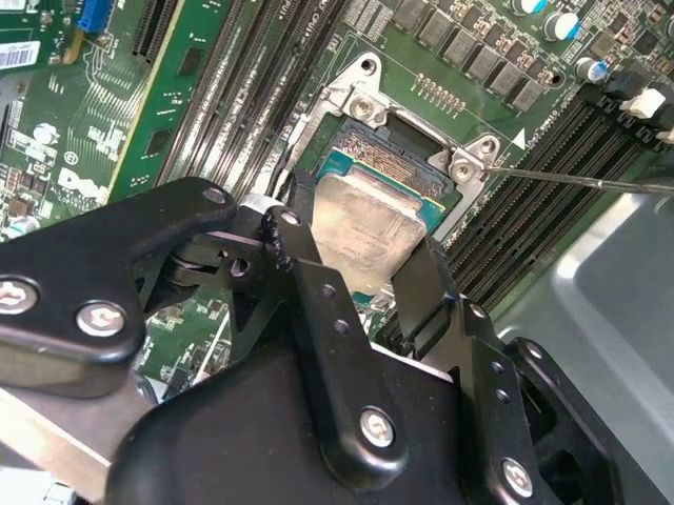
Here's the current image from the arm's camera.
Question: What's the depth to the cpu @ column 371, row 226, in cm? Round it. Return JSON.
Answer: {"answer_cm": 15}

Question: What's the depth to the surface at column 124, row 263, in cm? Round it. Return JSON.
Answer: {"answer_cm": 7}

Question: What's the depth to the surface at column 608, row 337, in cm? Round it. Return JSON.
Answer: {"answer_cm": 16}

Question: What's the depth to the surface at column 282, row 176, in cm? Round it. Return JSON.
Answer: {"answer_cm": 17}

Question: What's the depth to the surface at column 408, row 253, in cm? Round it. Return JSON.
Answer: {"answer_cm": 15}

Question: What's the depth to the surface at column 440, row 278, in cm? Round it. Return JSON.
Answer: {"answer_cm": 13}

